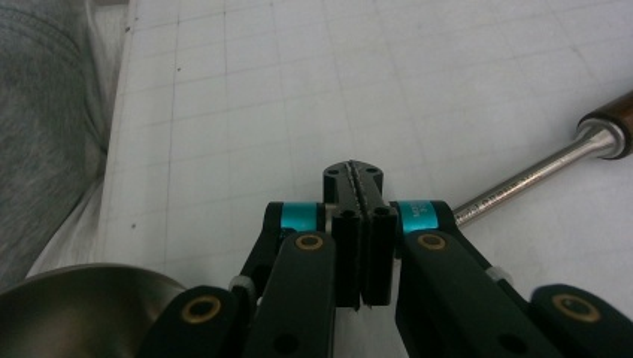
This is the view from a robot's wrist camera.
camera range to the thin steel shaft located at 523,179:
0.108 meters
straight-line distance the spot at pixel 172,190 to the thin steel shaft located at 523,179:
0.124 meters
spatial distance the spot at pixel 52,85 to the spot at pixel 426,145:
0.212 meters
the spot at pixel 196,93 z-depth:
0.139 meters
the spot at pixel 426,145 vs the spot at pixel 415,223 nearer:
The spot at pixel 415,223
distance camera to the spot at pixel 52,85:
0.189 meters
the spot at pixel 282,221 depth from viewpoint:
0.081 meters
